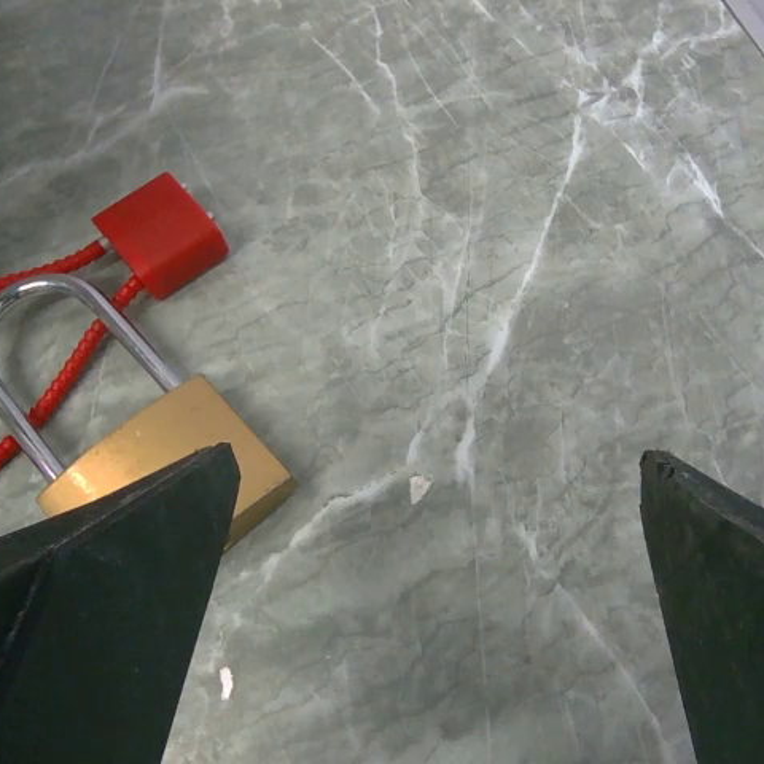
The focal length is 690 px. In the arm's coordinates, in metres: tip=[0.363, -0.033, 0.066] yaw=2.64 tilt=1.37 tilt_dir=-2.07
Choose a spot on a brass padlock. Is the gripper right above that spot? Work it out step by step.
Brass padlock: pixel (187, 420)
Going straight down, the gripper lands at: (440, 540)
Error right in the image ≈ -0.073 m
Error up in the image ≈ 0.029 m
Image right, in the arm's axes = (cos(yaw), sin(yaw)) = (cos(2.64), sin(2.64)) = (-0.877, 0.481)
Image up, in the arm's axes = (-sin(yaw), cos(yaw)) = (-0.481, -0.877)
Move = error right * image right + error up * image up = -0.073 * (-0.877, 0.481) + 0.029 * (-0.481, -0.877) = (0.050, -0.061) m
Goal = tip + move = (0.363, -0.033) + (0.050, -0.061) = (0.413, -0.094) m
Distance to move = sqrt(0.050^2 + (-0.061)^2) = 0.079 m
Lined up (within 0.02 m)? 0.079 >= 0.02, so no
